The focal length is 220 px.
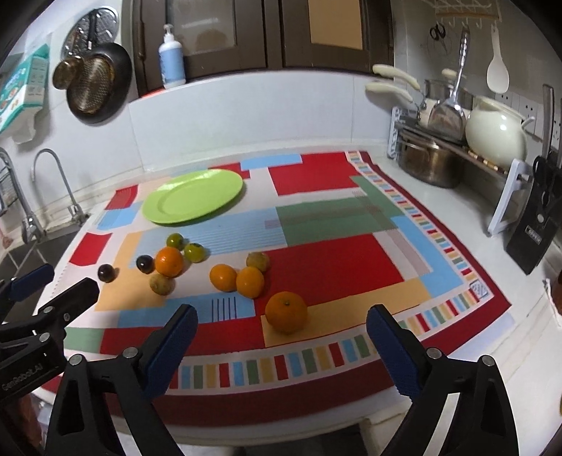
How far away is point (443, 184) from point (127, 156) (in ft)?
2.741

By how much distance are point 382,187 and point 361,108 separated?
0.846 ft

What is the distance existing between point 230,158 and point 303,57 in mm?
351

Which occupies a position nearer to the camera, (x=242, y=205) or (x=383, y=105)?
(x=242, y=205)

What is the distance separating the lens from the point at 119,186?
1.655ft

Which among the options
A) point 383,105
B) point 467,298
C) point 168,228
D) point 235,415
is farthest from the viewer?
point 383,105

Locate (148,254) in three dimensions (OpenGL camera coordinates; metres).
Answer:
(-0.213, -0.040, -0.308)

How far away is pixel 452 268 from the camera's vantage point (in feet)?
0.815

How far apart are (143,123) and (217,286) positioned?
484mm

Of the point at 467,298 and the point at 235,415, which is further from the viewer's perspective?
the point at 467,298

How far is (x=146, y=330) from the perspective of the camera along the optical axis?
0.659ft

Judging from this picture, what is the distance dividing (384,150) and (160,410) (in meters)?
0.750

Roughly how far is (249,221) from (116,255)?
250 mm

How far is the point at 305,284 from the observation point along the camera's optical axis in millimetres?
252

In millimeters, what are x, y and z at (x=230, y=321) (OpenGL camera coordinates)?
(-54, -98, -217)

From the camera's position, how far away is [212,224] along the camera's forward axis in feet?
1.184

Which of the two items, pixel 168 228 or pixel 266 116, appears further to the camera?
pixel 266 116

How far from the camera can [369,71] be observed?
0.512m

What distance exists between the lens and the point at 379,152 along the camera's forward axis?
1.948ft

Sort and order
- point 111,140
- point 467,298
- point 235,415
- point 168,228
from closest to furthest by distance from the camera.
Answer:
point 235,415 < point 467,298 < point 168,228 < point 111,140

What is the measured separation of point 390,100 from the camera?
1.680 ft

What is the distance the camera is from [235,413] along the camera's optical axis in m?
0.136

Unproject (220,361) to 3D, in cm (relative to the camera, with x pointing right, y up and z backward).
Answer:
(-5.8, -12.7, -17.8)
